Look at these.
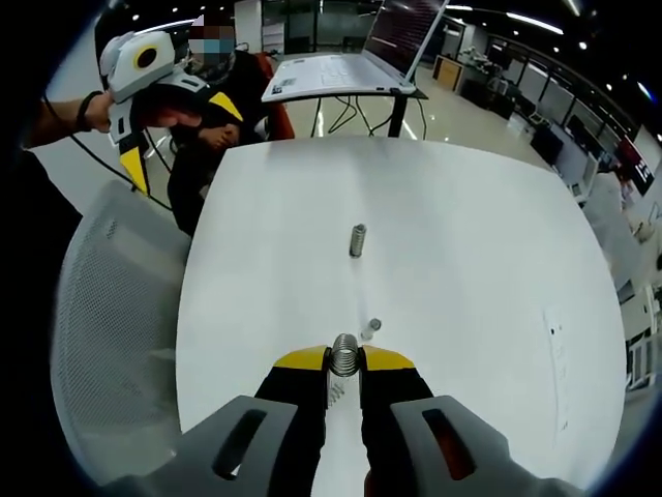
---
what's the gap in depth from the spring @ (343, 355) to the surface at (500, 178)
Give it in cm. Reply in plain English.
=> Close to 31.5 cm.
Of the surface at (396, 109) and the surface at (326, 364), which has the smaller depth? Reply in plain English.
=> The surface at (326, 364) is closer to the camera.
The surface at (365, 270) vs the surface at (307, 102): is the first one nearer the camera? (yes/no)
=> Yes.
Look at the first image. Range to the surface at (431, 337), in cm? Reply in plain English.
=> It's about 23.5 cm away.
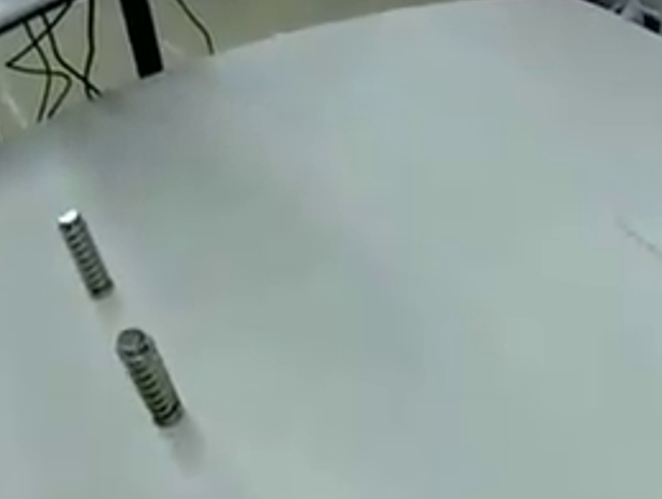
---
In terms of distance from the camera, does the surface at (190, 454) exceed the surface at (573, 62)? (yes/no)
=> No.
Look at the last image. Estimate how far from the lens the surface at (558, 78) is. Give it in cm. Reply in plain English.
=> About 55.0 cm from the camera.
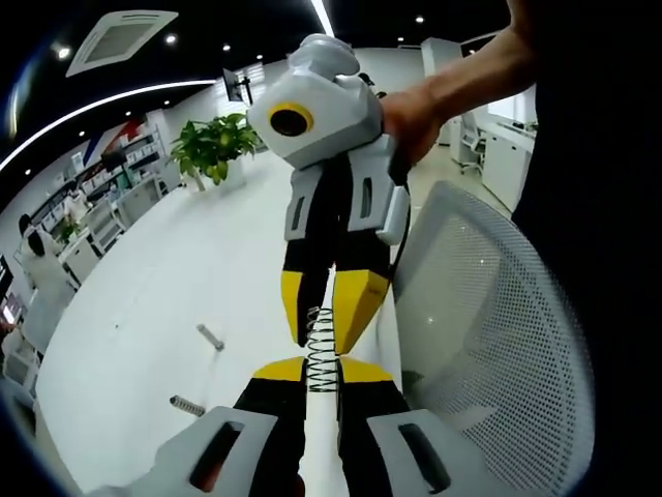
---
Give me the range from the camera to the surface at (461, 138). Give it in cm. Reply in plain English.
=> Roughly 233.0 cm from the viewpoint.
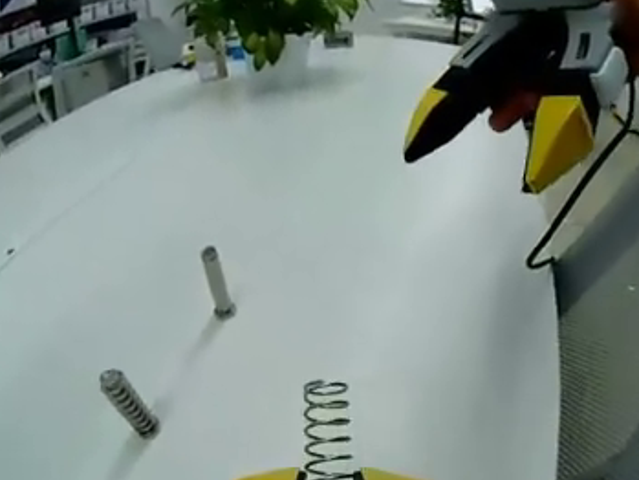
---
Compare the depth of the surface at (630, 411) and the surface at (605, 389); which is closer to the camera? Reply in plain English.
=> The surface at (630, 411).
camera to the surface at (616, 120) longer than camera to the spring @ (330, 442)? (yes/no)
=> Yes.
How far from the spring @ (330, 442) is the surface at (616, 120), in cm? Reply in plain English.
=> Best guess: 532.5 cm.
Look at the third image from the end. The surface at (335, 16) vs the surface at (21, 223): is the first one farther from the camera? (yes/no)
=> Yes.
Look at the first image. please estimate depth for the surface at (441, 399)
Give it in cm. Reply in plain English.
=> Estimated at 5.5 cm.
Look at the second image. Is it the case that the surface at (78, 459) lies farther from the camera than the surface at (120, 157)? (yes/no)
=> No.
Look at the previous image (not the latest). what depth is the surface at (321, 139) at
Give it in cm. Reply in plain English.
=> 12.6 cm or so.
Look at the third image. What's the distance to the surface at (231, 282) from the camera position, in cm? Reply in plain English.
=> Its depth is about 38.4 cm.
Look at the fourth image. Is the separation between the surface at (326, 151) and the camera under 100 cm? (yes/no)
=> Yes.
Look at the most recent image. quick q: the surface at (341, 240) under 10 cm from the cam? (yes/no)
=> No.
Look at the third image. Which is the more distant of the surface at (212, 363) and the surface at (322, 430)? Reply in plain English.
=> The surface at (212, 363).
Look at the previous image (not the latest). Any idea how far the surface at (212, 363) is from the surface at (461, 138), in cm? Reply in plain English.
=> About 347.5 cm, straight-line.
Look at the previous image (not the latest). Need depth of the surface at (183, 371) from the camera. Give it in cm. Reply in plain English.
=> It's about 24.7 cm away.
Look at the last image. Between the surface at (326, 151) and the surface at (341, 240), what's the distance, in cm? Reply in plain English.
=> Estimated: 20.7 cm.
